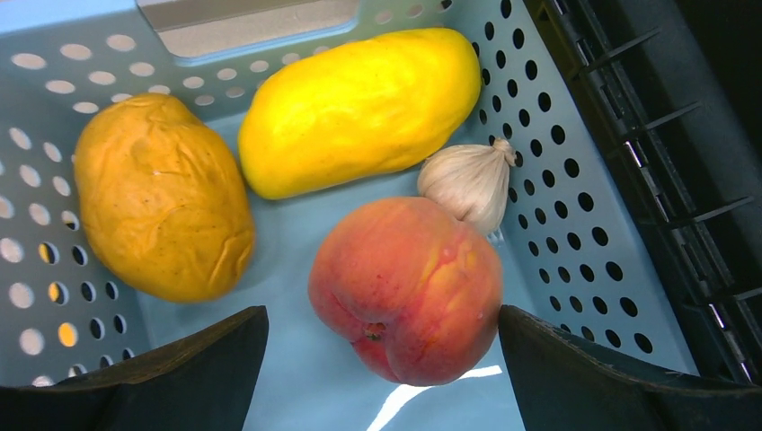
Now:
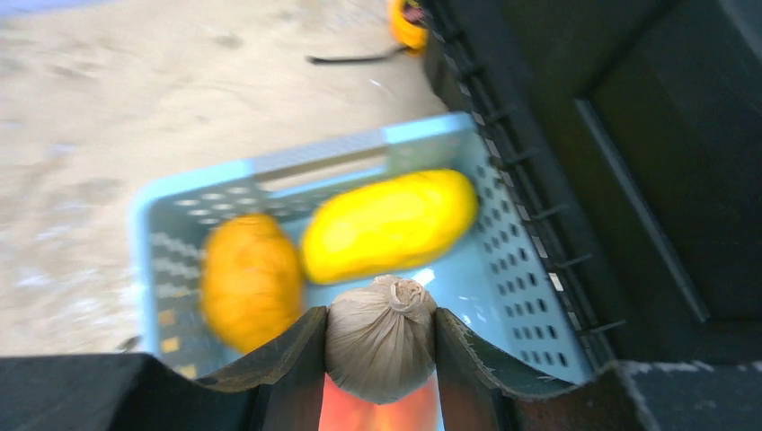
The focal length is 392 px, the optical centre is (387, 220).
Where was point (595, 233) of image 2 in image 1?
[710, 64]
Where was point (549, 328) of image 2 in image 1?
[595, 231]
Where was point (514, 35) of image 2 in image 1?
out of view
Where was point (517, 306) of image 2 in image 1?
[537, 212]
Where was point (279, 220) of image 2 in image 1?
[201, 113]
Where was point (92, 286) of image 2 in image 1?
out of view
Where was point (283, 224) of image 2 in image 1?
[207, 120]
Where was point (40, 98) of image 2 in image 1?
out of view
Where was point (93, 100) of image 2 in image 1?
out of view
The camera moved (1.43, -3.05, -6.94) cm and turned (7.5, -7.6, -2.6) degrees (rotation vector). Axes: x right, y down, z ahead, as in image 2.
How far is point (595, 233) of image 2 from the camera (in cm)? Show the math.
Match in image 1: (710, 64)
Lens distortion: small
Corrected for the turn = (710, 64) rotated by (-7.5, 7.6, 2.6) degrees = (798, 122)
Shift in x = 798 - 595 = 203 px
Pixels from centre = 798 - 387 = 411 px
Depth = (focal length · move right - pixels from centre · move ahead) / shift = (392 · 1.43 - 411 · (-6.94)) / 203 = (560.56 - (-2852.34)) / 203 = 3412.9 / 203 = 16.8 cm
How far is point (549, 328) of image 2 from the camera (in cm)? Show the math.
Match in image 1: (595, 231)
Lens distortion: small
Corrected for the turn = (595, 231) rotated by (-7.5, 7.6, 2.6) degrees = (669, 298)
Shift in x = 669 - 549 = 120 px
Pixels from centre = 669 - 387 = 282 px
Depth = (focal length · move right - pixels from centre · move ahead) / shift = (392 · 1.43 - 282 · (-6.94)) / 120 = (560.56 - (-1957.08)) / 120 = 2517.64 / 120 = 21.0 cm
